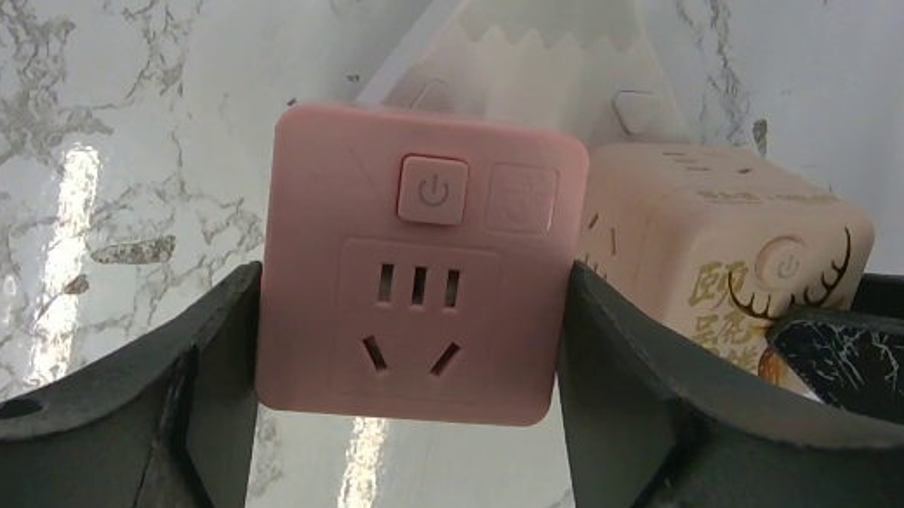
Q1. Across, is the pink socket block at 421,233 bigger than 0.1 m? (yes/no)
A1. no

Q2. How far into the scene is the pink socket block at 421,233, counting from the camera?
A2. Estimated at 12.6 cm.

